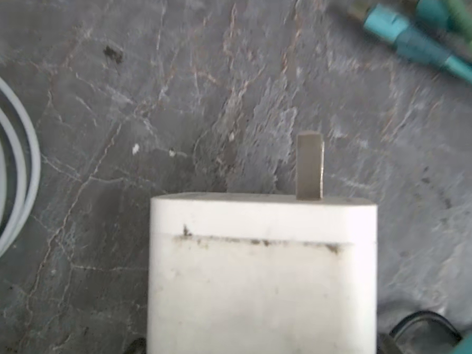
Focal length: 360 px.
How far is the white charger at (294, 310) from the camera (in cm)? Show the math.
Physical span ≈ 5.2 cm
Opposite edges: (147, 308), (376, 312)
Apparent span = √((376 - 147)² + (312 - 308)²) = 229 px
Depth = focal length × physical span / apparent span = 360 × 5.2 / 229 = 8.2 cm
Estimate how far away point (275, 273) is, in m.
0.078
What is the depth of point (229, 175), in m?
0.134
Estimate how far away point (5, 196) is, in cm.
13.4
